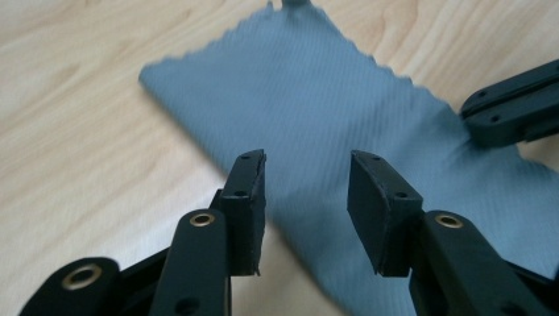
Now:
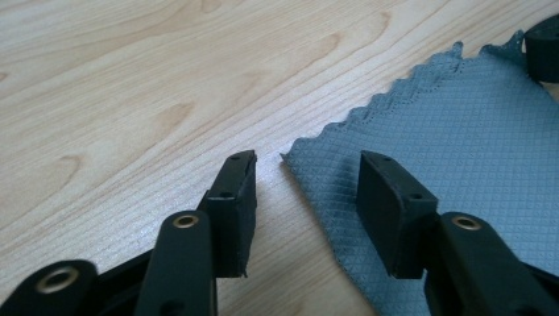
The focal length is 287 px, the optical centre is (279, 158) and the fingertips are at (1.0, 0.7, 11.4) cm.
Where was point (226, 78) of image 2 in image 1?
[104, 45]
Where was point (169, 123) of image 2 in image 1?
[60, 81]
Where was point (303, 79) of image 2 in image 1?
[163, 40]
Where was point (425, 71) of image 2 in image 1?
[247, 22]
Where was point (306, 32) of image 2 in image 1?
[166, 10]
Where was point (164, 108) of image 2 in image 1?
[55, 72]
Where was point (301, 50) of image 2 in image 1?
[161, 22]
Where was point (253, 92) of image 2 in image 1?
[125, 52]
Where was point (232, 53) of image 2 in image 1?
[109, 30]
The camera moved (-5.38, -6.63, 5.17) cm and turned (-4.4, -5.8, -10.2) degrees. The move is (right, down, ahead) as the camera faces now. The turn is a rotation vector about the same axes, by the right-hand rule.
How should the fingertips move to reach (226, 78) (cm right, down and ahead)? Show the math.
Same point in image 1: (104, 45)
Lens distortion: small
Corrected for the turn = (104, 45) rotated by (4.4, 5.8, 10.2) degrees = (160, -1)
Shift in y = -1 - 78 = -79 px
Pixels from centre = -1 - 158 = -159 px
Depth = (focal length * move down - pixels from centre * move ahead) / shift = (287 * (-6.63) - (-159) * 5.17) / (-79) = (-1902.81 - (-822.03)) / (-79) = -1080.78 / (-79) = 13.7 cm
Right of the camera = (x - centre x) * depth / focal length = (226 - 279) * 13.7 / 287 = -2.5 cm
Down from the camera = (y - centre y) * depth / focal length = (78 - 158) * 13.7 / 287 = -3.8 cm
From the fingertips = (right, down, depth) - fingertips = (-2.5, -3.8, 13.7) - (1.0, 0.7, 11.4) = (-3.5, -4.5, 2.3) cm
Is that point where the fingertips would close? no
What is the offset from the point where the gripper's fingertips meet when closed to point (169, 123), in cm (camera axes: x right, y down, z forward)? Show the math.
Same point in image 1: (60, 81)
Lens distortion: small
Corrected for the turn = (60, 81) rotated by (4.4, 5.8, 10.2) degrees = (115, 29)
Shift in y = 29 - 123 = -94 px
Pixels from centre = 29 - 158 = -129 px
Depth = (focal length * move down - pixels from centre * move ahead) / shift = (287 * (-6.63) - (-129) * 5.17) / (-94) = (-1902.81 - (-666.93)) / (-94) = -1235.88 / (-94) = 13.1 cm
Right of the camera = (x - centre x) * depth / focal length = (169 - 279) * 13.1 / 287 = -5.0 cm
Down from the camera = (y - centre y) * depth / focal length = (123 - 158) * 13.1 / 287 = -1.6 cm
From the fingertips = (right, down, depth) - fingertips = (-5.0, -1.6, 13.1) - (1.0, 0.7, 11.4) = (-6.0, -2.3, 1.7) cm
Is that point where the fingertips would close? no
